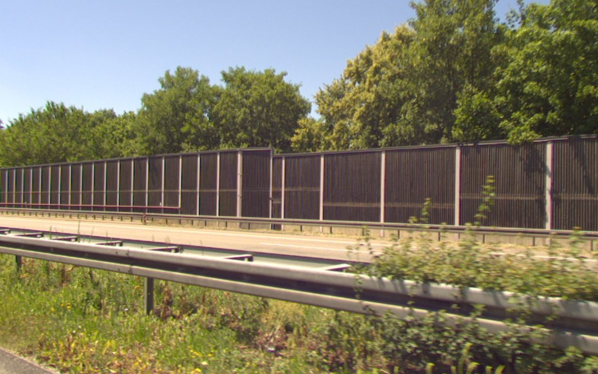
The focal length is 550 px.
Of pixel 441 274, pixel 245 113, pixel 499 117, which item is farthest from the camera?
pixel 245 113

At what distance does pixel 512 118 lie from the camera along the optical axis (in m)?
24.7

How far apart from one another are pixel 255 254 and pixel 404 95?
15887 mm

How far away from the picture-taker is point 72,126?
62.5 meters

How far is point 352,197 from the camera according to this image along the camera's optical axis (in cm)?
2923

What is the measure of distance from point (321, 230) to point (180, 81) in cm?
1933

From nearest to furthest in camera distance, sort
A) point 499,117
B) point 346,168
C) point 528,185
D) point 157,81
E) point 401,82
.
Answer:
1. point 528,185
2. point 499,117
3. point 401,82
4. point 346,168
5. point 157,81

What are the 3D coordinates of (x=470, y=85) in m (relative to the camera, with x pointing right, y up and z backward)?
(7.87, 4.52, -25.44)

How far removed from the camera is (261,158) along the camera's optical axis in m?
33.6

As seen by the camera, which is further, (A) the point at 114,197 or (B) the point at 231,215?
(A) the point at 114,197

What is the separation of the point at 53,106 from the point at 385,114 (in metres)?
48.0

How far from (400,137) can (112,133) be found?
60.1m

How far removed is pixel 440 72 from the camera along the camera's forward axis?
26843mm

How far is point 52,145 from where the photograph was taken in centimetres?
6082

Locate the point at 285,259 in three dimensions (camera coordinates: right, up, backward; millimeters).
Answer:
(-351, -1776, -13989)

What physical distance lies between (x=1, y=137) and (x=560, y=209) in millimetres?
58739

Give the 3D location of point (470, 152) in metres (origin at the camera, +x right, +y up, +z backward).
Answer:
(7.71, 1.52, -25.01)

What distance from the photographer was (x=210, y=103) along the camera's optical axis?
1710 inches

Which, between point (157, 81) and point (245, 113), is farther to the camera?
point (157, 81)

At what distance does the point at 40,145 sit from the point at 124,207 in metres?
24.5

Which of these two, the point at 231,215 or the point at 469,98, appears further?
the point at 231,215

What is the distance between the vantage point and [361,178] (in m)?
28.9

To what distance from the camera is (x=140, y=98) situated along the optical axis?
141 feet
